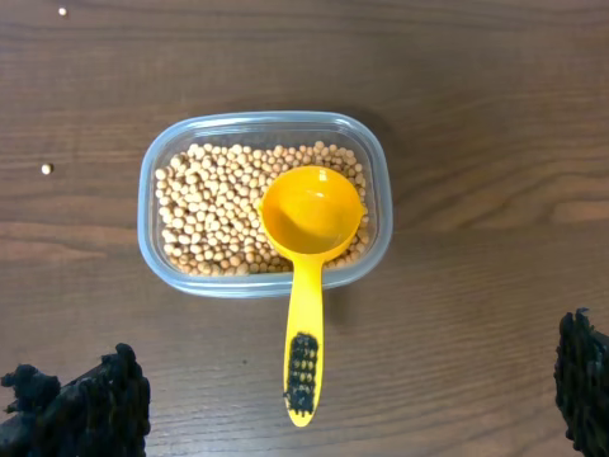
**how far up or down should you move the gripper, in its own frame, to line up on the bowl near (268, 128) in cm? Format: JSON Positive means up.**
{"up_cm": 1.5}

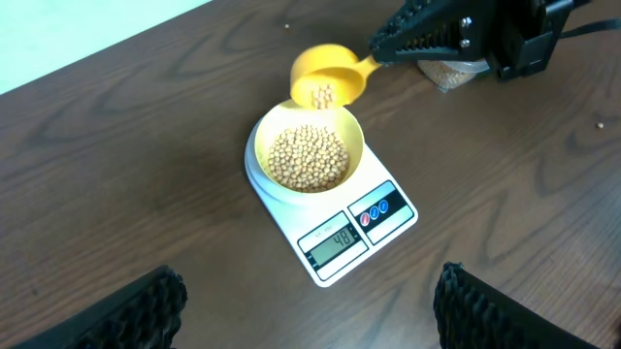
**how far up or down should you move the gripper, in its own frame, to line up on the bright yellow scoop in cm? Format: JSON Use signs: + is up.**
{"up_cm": 4.2}

